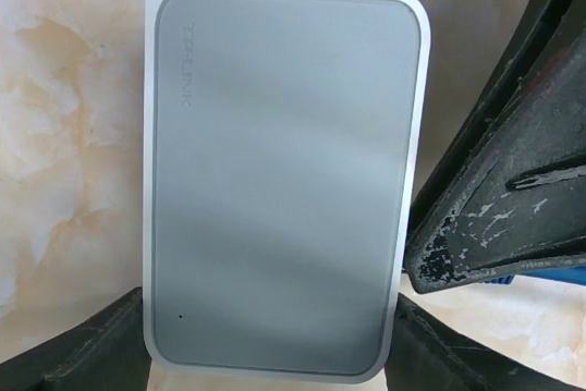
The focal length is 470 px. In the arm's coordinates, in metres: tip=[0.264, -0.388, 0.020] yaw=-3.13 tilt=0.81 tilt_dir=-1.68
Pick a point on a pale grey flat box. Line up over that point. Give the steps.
Pale grey flat box: at (285, 187)
Spot straight below the gripper: (264, 303)
Offset right in the picture ≈ 0.001 m
Offset up in the picture ≈ 0.035 m
Picture right, in the arm's axes = (cos(yaw), sin(yaw)) = (cos(-3.13), sin(-3.13)) = (-1.000, -0.012)
Picture up, in the arm's axes = (-sin(yaw), cos(yaw)) = (0.012, -1.000)
Move = offset right × picture right + offset up × picture up = 0.001 × (-1.000, -0.012) + 0.035 × (0.012, -1.000) = (-0.001, -0.035) m
New position = tip + move = (0.264, -0.388) + (-0.001, -0.035) = (0.263, -0.423) m
Length of the move = √((-0.001)² + (-0.035)²) = 0.035 m
Lined up already (within 0.02 m)? 0.035 ≥ 0.02, so no
